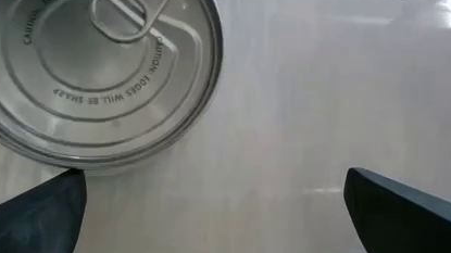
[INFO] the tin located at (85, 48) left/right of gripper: left
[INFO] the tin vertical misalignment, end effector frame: 0.040 metres up
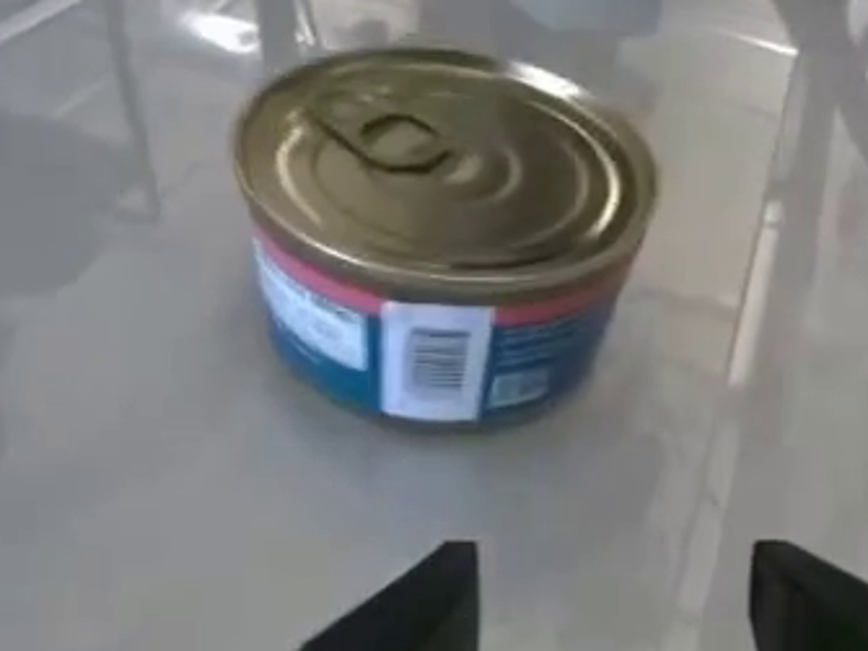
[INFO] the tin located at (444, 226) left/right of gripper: left
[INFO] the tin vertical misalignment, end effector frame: 0.038 metres up
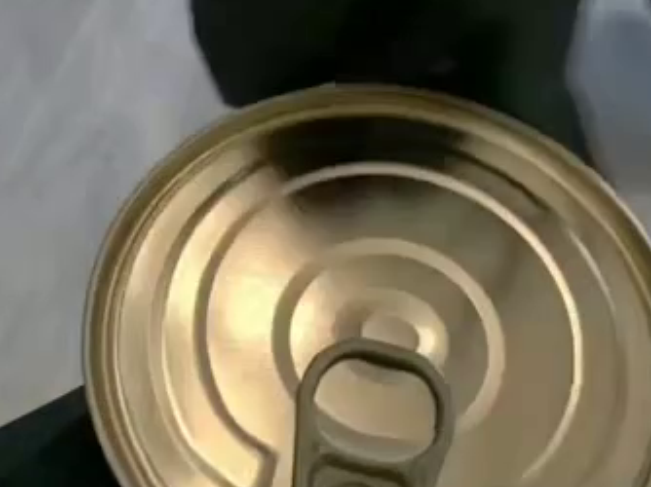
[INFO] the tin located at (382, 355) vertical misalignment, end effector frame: 0.020 metres up
